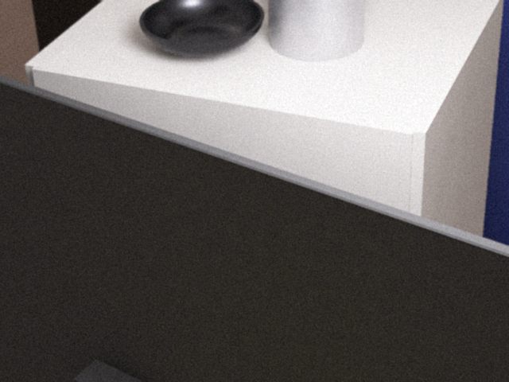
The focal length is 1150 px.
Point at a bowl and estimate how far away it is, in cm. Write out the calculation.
Pixel: (201, 25)
Edge pixels: (141, 28), (259, 28)
Apparent size = 259 - 141 = 118 px
True size ≈ 9.4 cm
Distance from the camera = focal length × true size / apparent size = 1150 × 9.4 / 118 = 91.6 cm
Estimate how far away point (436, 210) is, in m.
0.910
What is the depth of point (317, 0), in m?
0.888
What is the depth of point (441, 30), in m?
0.956
